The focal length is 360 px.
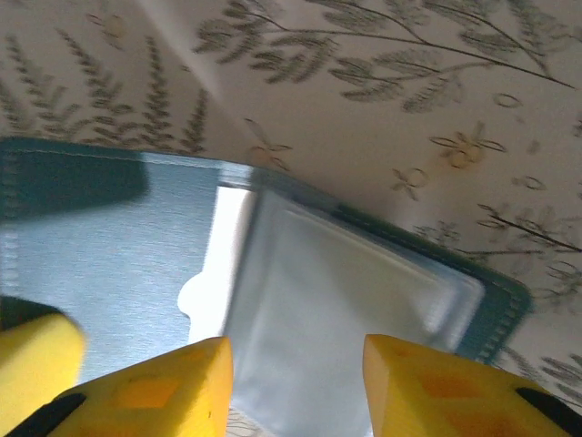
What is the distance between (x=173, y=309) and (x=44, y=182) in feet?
0.190

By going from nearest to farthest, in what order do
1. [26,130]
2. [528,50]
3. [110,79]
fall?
1. [528,50]
2. [110,79]
3. [26,130]

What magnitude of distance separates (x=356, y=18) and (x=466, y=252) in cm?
7.6

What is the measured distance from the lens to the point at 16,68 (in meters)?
0.152

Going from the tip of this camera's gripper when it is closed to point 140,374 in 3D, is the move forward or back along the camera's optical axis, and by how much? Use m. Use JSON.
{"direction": "back", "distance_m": 0.022}

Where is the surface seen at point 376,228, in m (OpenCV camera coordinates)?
(0.026, 0.003, 0.110)

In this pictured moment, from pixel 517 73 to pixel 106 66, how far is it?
13.9 cm

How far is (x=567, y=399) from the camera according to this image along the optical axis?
10.8cm

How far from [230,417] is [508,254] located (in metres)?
0.134

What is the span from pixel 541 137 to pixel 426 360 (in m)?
0.067

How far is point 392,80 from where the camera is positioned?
0.102 metres

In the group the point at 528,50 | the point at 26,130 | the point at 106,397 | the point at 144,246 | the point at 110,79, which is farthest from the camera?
the point at 26,130

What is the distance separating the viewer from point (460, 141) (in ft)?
0.329

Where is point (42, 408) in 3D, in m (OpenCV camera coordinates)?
(-0.042, 0.032, 0.059)

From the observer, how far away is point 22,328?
0.323 feet

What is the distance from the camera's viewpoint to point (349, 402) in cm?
12.2

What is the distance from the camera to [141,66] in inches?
5.11

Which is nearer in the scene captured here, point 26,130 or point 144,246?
point 144,246

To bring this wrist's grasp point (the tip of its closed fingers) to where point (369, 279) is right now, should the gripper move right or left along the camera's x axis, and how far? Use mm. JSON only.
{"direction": "right", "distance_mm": 22}

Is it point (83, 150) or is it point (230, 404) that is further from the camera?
point (230, 404)

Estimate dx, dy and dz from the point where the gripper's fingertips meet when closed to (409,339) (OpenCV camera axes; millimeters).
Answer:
(35, 2, 16)

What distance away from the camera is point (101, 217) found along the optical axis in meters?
0.102

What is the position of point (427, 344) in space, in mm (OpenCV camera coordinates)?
(41, 39, 109)

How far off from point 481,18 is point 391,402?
96mm

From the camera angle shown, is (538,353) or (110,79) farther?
(110,79)

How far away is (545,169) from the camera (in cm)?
9.5

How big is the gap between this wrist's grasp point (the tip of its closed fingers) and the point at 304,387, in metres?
0.045
